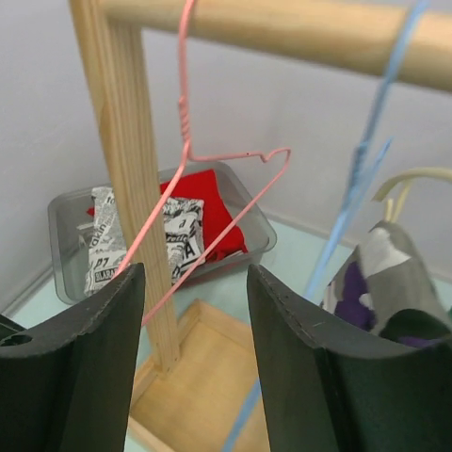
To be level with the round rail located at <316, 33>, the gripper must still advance 89 mm.
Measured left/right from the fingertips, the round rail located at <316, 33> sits 54 mm to the right.
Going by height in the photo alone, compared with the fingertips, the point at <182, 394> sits lower.
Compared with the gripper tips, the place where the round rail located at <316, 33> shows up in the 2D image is higher.
